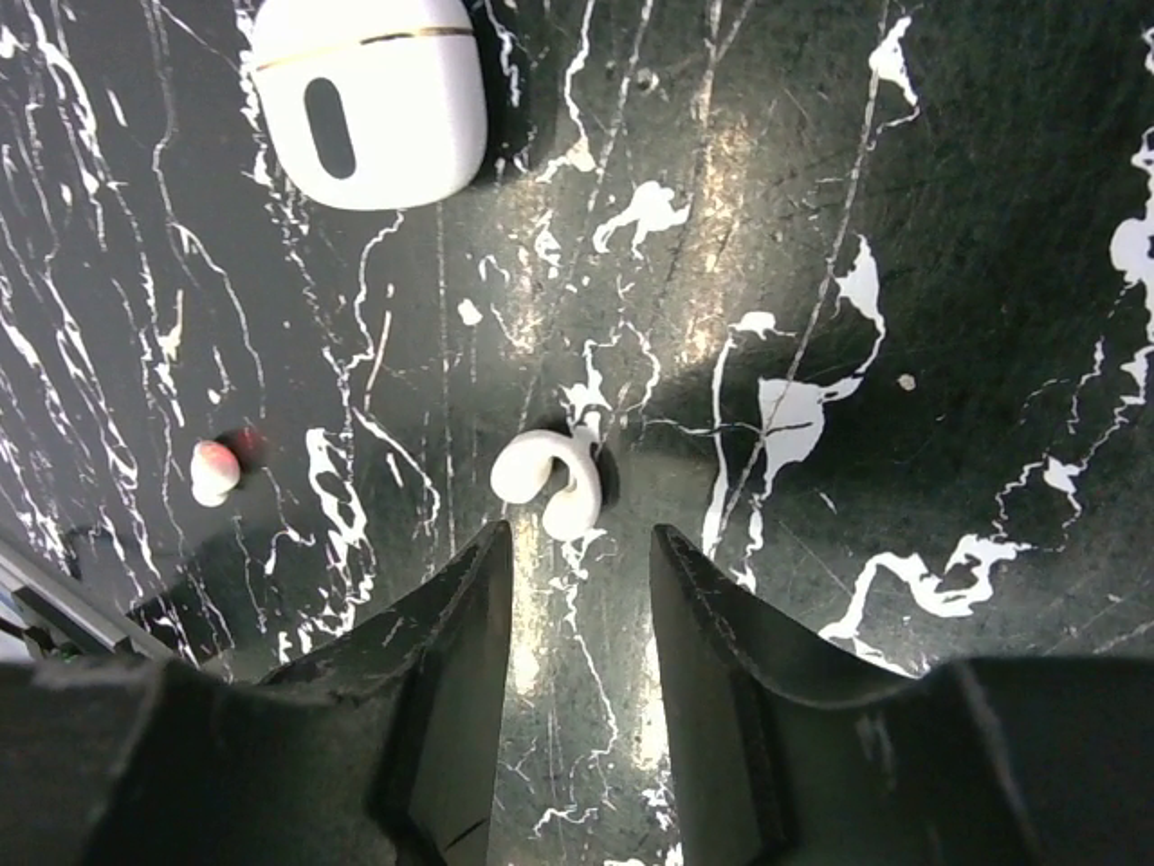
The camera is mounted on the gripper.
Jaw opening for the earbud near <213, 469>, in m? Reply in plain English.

Best guess: 0.018 meters.

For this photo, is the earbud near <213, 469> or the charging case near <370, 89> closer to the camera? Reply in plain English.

The charging case is closest.

